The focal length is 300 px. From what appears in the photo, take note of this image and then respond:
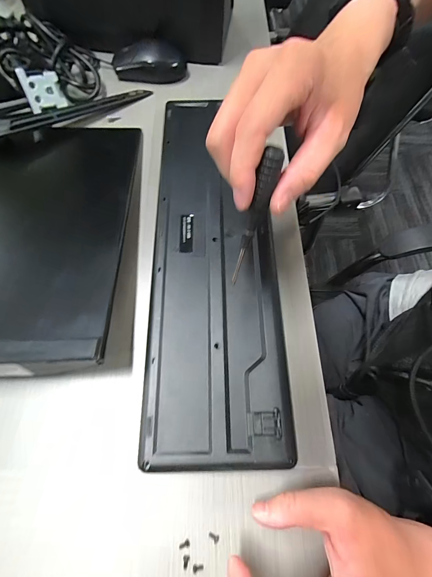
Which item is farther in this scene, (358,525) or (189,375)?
(189,375)

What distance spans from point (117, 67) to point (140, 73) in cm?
3.7

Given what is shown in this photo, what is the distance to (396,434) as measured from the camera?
1.140ft

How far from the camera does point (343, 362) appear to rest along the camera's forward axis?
44.8 cm

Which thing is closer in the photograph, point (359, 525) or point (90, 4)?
point (359, 525)

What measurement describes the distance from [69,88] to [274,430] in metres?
0.51

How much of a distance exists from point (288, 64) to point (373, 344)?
0.38 m

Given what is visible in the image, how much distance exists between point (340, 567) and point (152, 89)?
0.56 m

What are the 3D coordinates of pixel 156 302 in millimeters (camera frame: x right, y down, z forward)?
(-58, 13, 290)

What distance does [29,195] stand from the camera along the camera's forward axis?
0.73m

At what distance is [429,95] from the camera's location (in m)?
0.40

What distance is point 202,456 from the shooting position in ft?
0.78

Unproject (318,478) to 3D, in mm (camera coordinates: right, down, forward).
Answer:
(87, 161, 252)

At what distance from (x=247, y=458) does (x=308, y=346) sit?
11.9cm

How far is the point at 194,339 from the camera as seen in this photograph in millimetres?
273

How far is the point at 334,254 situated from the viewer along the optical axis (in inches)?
48.08

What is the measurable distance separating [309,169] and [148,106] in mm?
333

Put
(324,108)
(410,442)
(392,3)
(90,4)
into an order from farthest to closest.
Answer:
(90,4) > (410,442) > (392,3) > (324,108)

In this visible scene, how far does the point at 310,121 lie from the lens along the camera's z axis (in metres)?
0.19

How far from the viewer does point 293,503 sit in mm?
210

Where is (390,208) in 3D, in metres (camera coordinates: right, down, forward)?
(0.770, -0.352, 1.317)

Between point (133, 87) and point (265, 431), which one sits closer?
point (265, 431)

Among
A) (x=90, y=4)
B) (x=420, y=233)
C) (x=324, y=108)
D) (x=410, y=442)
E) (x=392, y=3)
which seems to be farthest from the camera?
(x=420, y=233)
